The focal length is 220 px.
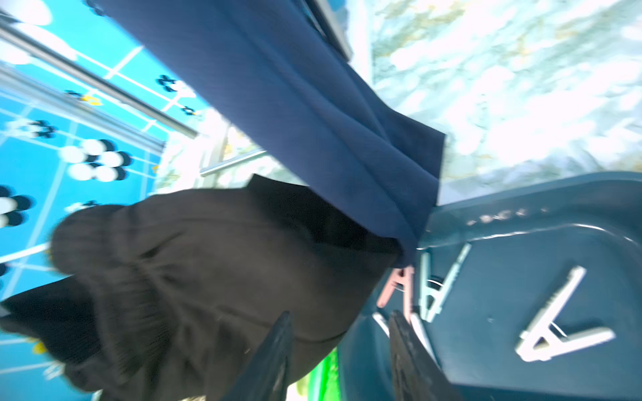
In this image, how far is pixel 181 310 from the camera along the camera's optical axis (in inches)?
6.61

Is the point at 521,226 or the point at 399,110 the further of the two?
the point at 399,110

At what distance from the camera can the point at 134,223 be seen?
173 millimetres

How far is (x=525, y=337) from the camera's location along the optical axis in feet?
0.583

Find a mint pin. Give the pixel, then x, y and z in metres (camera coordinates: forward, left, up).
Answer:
[423, 292], at (0.218, -0.087, -0.087)

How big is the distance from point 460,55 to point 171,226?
368 mm

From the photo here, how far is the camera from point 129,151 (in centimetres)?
74.6

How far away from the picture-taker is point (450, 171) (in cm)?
25.4

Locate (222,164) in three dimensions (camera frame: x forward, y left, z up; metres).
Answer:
(0.491, 0.243, 0.065)

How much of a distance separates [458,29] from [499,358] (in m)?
0.361

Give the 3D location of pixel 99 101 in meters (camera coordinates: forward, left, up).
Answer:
(0.660, 0.693, 0.261)

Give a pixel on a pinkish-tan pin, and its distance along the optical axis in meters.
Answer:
[393, 283], 0.234 meters

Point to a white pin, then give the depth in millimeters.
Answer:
[554,305], 175 millimeters

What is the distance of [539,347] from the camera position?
17.1cm

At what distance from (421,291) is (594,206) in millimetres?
148

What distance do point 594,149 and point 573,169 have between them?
0.022 metres

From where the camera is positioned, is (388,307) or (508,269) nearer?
(508,269)

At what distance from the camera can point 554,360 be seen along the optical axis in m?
0.167

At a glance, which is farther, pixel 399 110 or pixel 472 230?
pixel 399 110

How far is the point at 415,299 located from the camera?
0.733ft
